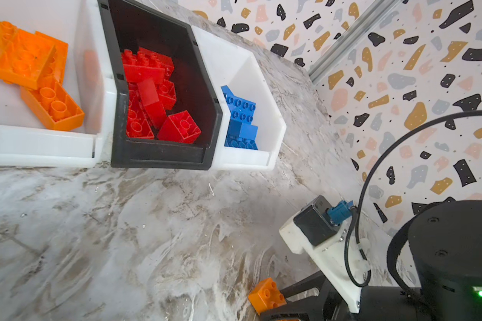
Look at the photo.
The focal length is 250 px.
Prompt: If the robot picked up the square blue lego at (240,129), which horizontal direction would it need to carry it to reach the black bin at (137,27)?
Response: left

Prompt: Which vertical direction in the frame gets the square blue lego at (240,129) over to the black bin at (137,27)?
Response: up

